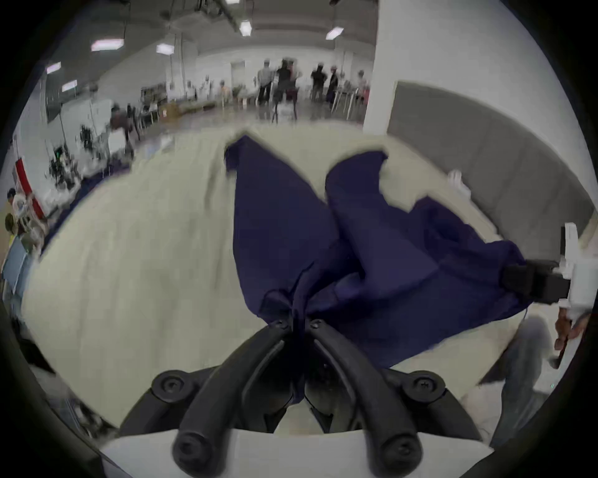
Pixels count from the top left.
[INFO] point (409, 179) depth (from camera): 36.6cm
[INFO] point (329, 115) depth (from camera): 262.4cm
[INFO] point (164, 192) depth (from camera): 27.1cm
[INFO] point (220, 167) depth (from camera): 32.6cm
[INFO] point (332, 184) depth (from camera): 26.5cm
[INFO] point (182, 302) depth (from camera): 15.8cm
